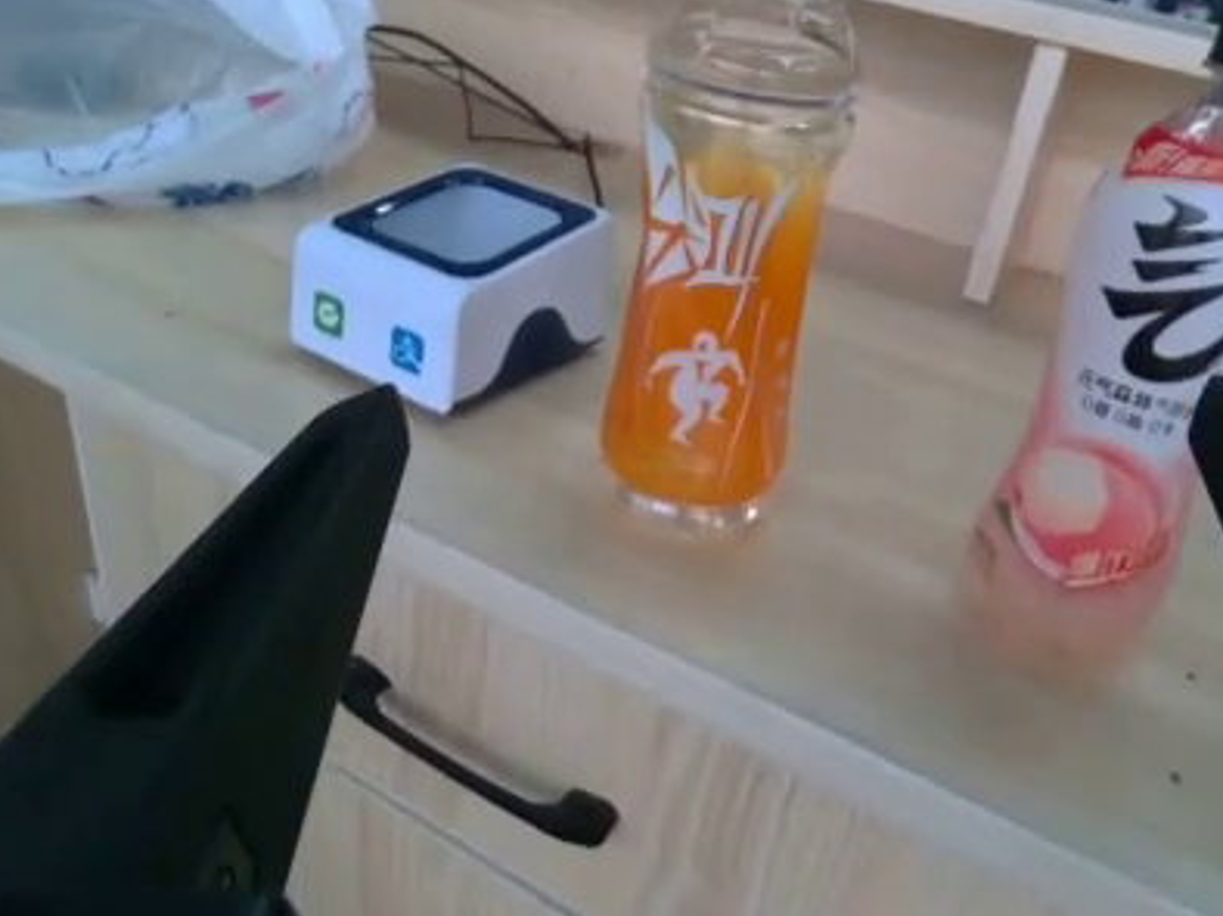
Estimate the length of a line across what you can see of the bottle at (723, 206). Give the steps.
Actual span ≈ 5.3 cm
Endpoints: (647, 197), (819, 218)
Span in the image = sqrt((819 - 647)^2 + (218 - 197)^2) = 173 px
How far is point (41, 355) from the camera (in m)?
0.439
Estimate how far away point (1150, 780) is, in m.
0.311
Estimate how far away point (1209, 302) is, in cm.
25.8
